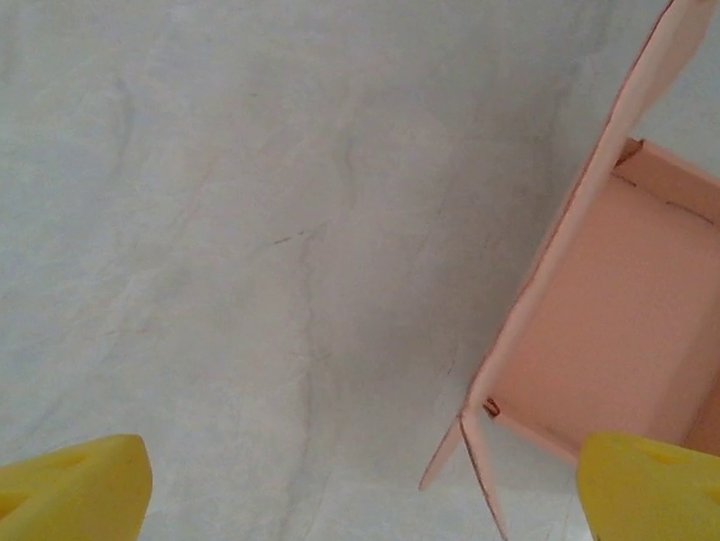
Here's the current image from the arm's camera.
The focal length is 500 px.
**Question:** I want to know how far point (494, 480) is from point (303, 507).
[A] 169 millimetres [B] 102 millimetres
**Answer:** B

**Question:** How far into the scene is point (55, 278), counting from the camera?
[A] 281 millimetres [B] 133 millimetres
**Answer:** A

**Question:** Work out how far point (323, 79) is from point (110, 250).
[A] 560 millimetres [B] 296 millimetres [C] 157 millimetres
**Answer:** C

